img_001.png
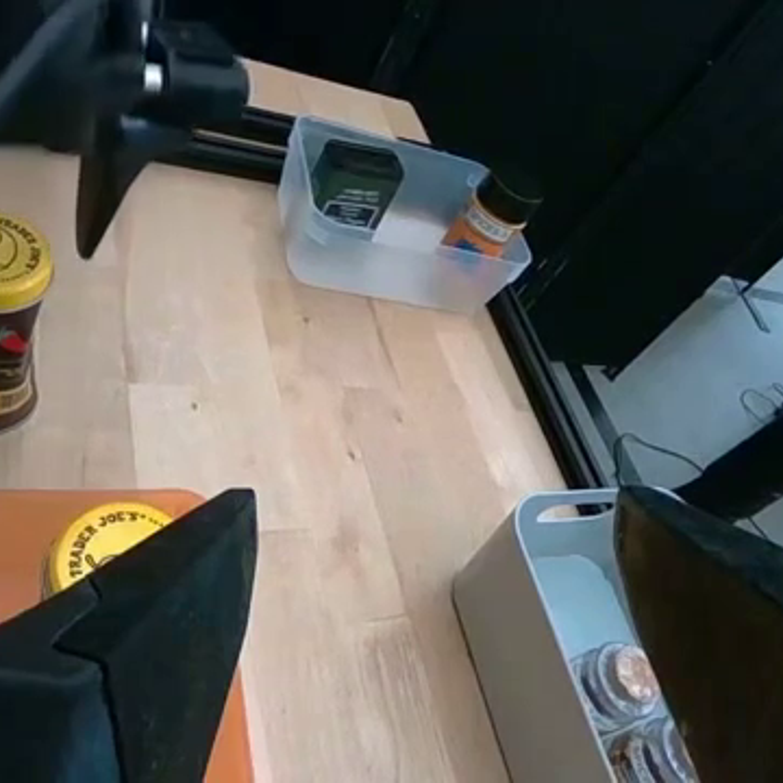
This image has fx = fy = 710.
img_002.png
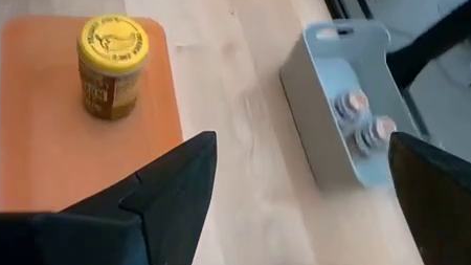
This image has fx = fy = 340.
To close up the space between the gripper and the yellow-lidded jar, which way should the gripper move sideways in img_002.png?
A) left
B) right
A) left
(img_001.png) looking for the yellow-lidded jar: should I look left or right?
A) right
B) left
B) left
